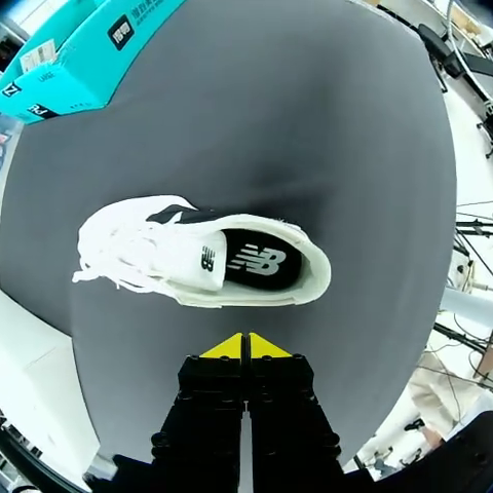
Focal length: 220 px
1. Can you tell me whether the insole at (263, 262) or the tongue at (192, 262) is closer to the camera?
Of the insole at (263, 262) and the tongue at (192, 262), the camera is closer to the tongue.
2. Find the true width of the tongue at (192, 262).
Side to side, the width of the tongue at (192, 262) is about 4.3 cm.
